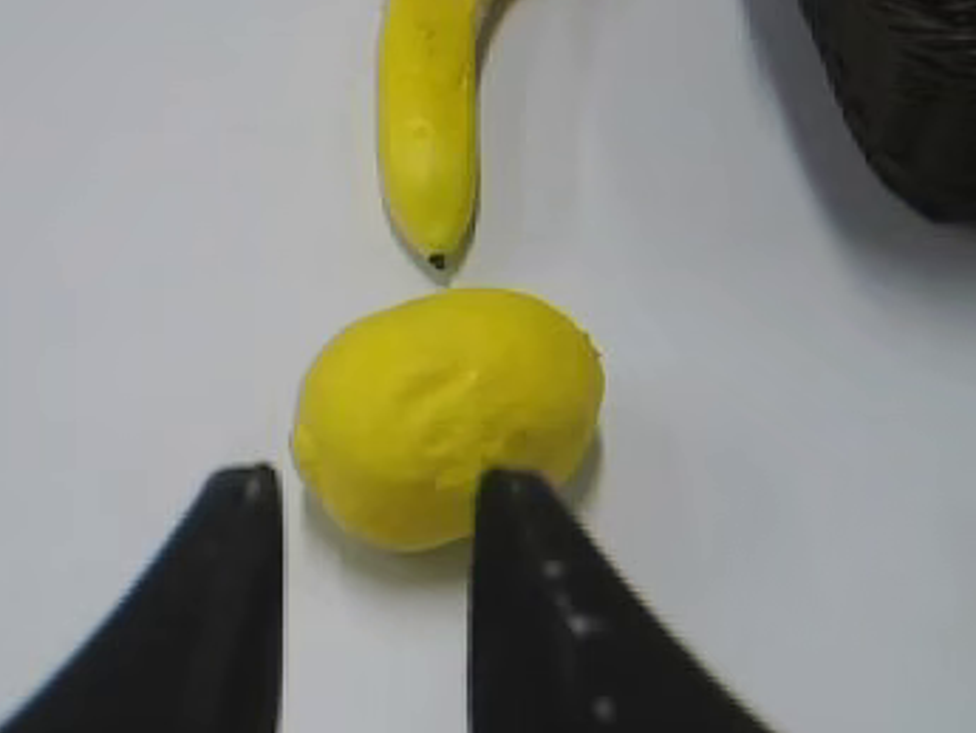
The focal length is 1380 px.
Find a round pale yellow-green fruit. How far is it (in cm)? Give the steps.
Position in the image: (451, 417)
Opposite edges: (307, 489), (584, 335)
Size in the image = sqrt((584 - 307)^2 + (489 - 335)^2) = 317 px
Physical size ≈ 8.4 cm
Depth = focal length * physical size / size in the image = 1380 * 8.4 / 317 = 36.6 cm
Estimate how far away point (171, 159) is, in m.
0.479
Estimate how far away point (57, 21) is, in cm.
52.8
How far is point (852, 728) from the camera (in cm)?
34.6
